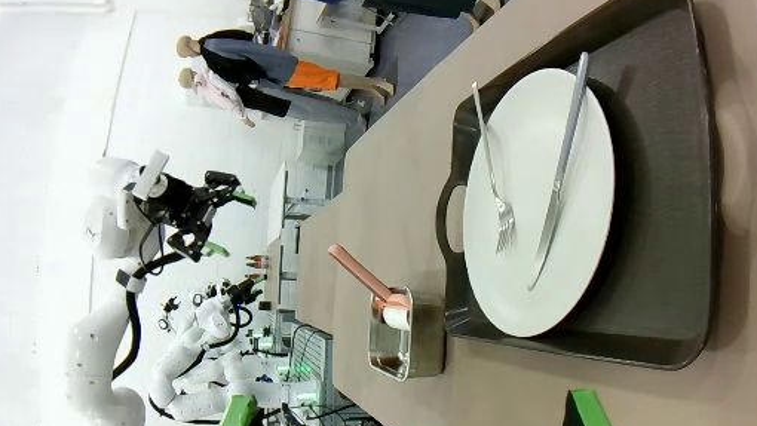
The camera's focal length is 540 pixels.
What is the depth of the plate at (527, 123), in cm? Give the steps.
Actual size ≈ 25.6 cm
Edge pixels: (518, 336), (558, 71)
Size in pixels = √((558 − 518)² + (336 − 71)²) = 268 px
Distance = focal length × actual size / size in pixels = 540 × 25.6 / 268 = 51.6 cm
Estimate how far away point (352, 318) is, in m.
1.163
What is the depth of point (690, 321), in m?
0.340
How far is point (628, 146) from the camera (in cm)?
40.7
